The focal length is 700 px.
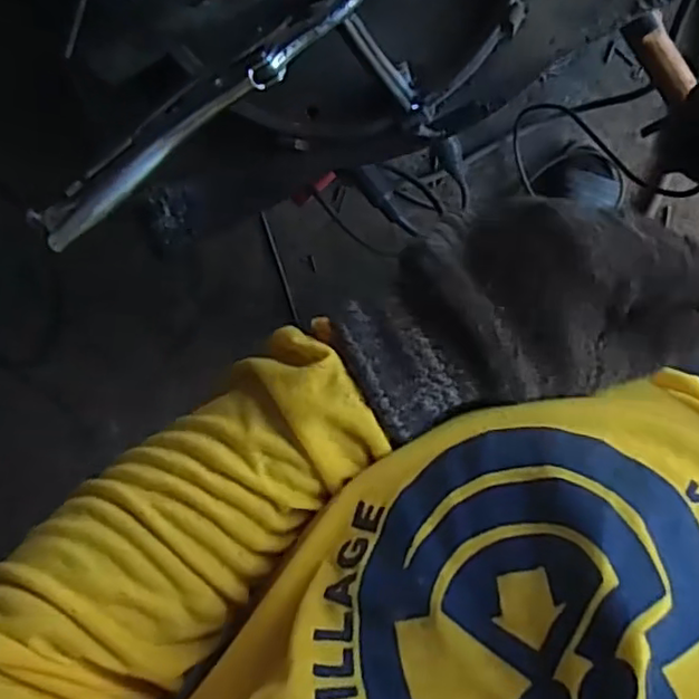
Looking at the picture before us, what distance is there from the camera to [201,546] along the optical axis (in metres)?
0.29

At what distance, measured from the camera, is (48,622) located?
0.27 meters

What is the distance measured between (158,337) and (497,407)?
1258mm

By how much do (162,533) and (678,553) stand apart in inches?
7.43

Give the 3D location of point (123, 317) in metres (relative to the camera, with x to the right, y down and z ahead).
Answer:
(-0.457, -0.075, 1.458)

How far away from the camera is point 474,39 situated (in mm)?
355

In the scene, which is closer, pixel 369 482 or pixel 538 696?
pixel 538 696

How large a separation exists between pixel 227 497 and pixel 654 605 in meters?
0.16

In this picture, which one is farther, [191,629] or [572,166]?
[572,166]

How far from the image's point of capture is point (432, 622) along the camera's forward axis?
242mm

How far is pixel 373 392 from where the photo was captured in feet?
0.92

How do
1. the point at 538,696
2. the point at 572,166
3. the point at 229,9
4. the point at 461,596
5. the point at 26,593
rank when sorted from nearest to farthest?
the point at 538,696 → the point at 461,596 → the point at 26,593 → the point at 229,9 → the point at 572,166

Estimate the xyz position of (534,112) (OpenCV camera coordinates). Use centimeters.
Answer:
(30.9, -39.7, 110.5)

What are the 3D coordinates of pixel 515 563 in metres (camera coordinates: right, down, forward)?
(0.058, 0.072, 0.245)

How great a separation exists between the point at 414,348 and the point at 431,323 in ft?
0.04

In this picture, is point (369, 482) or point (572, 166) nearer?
point (369, 482)

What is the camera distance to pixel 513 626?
233mm

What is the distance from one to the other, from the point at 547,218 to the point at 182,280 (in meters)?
1.20

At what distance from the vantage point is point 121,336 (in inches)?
58.01

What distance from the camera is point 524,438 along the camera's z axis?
27.6cm

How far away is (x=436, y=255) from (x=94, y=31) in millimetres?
240

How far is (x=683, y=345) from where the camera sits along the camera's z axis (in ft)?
0.97

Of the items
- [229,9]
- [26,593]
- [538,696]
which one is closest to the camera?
[538,696]
